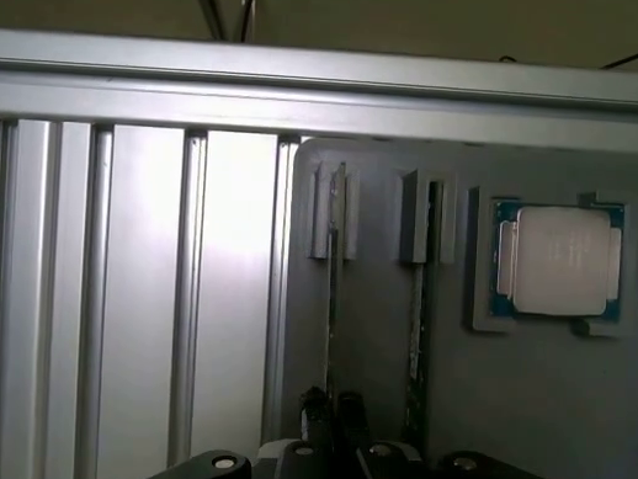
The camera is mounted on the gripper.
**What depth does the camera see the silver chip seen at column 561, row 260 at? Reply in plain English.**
The z-distance from the camera to the silver chip seen at column 561, row 260 is 19.0 centimetres.

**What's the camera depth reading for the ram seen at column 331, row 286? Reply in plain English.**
The estimated depth of the ram seen at column 331, row 286 from the camera is 19.1 centimetres.

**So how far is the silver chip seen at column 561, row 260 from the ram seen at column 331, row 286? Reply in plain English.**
The distance separating the silver chip seen at column 561, row 260 and the ram seen at column 331, row 286 is roughly 8.8 centimetres.

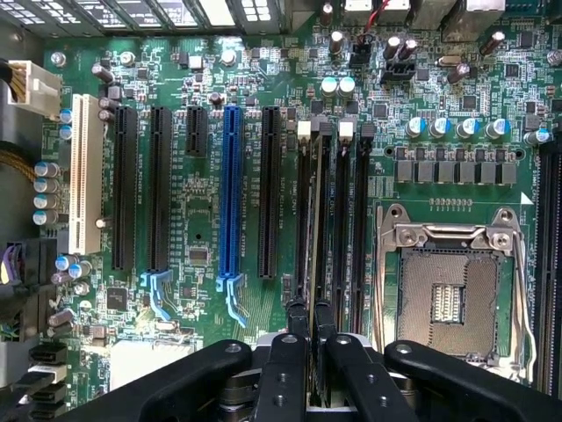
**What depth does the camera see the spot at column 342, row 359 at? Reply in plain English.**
The z-distance from the camera to the spot at column 342, row 359 is 9.6 centimetres.

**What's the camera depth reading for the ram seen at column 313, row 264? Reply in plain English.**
The estimated depth of the ram seen at column 313, row 264 from the camera is 18.4 centimetres.

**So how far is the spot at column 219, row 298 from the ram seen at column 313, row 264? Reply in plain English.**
The distance separating the spot at column 219, row 298 and the ram seen at column 313, row 264 is roughly 5.6 centimetres.

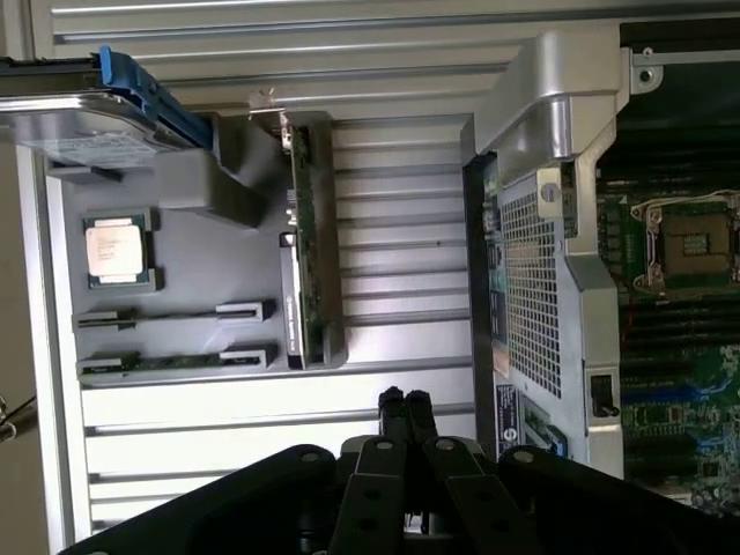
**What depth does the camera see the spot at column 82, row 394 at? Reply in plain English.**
The z-distance from the camera to the spot at column 82, row 394 is 37.1 centimetres.

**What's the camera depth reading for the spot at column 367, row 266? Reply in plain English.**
The estimated depth of the spot at column 367, row 266 from the camera is 37.2 centimetres.

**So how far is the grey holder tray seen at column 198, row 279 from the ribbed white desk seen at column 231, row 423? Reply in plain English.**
The distance separating the grey holder tray seen at column 198, row 279 and the ribbed white desk seen at column 231, row 423 is roughly 12.2 centimetres.

